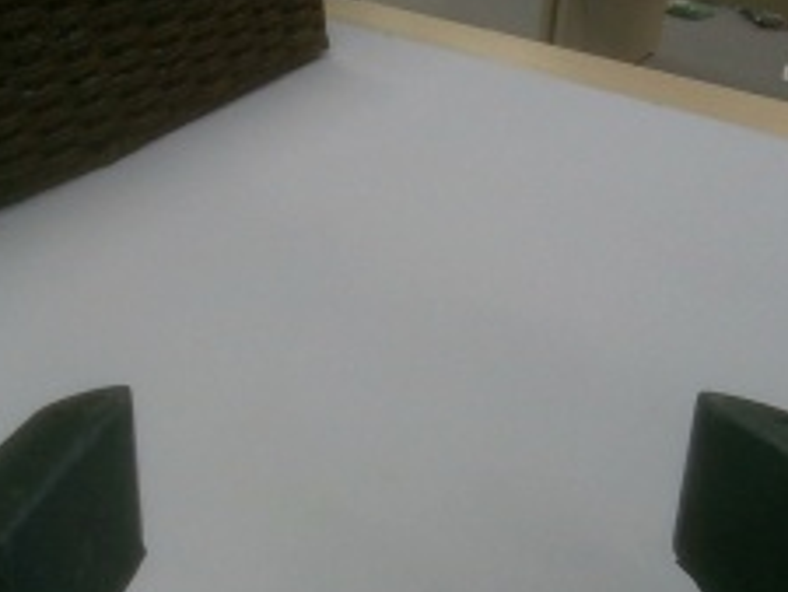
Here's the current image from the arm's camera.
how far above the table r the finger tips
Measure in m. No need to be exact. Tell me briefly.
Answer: The tool tip's height over the table is 0.11 meters.
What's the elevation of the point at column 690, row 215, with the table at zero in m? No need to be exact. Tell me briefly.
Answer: The point at column 690, row 215 is 0.00 meters above the table.
